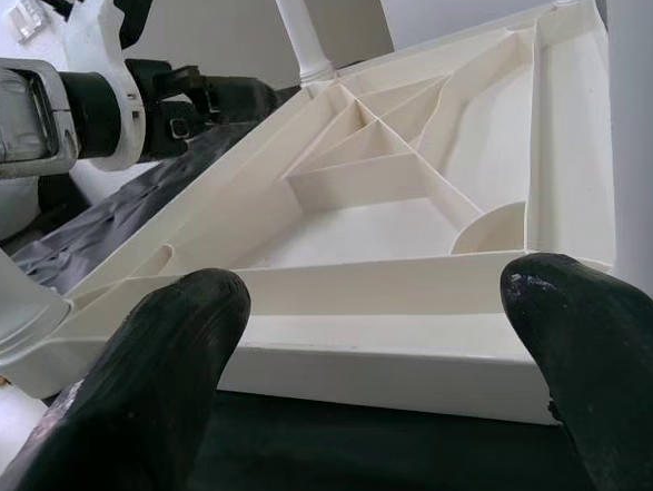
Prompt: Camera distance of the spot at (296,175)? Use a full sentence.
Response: The spot at (296,175) sits 31.5 centimetres from the camera.

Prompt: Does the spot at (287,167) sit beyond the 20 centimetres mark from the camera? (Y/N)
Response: Y

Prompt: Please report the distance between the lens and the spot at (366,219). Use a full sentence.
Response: In this image, the depth of the spot at (366,219) is roughly 28.3 centimetres.

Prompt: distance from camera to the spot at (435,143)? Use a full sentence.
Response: As far as I can tell, the spot at (435,143) is 29.8 centimetres from the camera.

